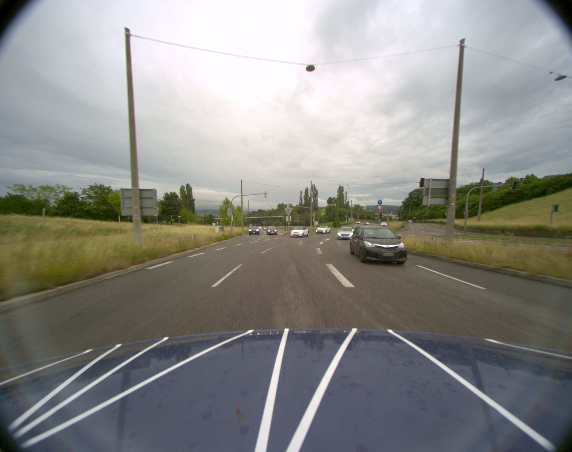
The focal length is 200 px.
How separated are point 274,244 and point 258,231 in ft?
65.0

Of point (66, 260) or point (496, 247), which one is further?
point (496, 247)

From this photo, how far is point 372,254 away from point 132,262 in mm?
9891

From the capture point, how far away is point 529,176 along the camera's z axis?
70.2 meters

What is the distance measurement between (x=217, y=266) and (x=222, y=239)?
507 inches

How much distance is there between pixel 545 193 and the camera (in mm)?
40785

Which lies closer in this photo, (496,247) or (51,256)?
(51,256)

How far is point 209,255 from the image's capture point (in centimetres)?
1179

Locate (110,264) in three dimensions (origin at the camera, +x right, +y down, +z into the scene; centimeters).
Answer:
(-669, 136, 762)

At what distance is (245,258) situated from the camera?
34.0 feet

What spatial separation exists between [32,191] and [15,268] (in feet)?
67.8

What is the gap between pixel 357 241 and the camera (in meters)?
9.56

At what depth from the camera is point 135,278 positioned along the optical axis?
6.79 meters

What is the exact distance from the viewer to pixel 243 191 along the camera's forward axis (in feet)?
134

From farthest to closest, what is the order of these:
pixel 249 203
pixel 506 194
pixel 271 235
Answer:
1. pixel 249 203
2. pixel 506 194
3. pixel 271 235

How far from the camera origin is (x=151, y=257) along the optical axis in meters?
9.20

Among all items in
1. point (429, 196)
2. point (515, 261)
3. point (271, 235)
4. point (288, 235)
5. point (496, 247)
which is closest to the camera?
point (515, 261)

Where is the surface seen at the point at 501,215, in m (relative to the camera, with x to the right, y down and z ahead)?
(41.60, -2.56, 38.90)

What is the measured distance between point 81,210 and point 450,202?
74.7 metres

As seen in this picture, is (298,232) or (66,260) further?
(298,232)

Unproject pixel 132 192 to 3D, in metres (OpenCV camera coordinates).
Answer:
(-8.42, -1.93, 10.93)

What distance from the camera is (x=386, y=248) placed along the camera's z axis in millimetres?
8488

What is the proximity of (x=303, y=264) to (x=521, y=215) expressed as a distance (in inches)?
1842
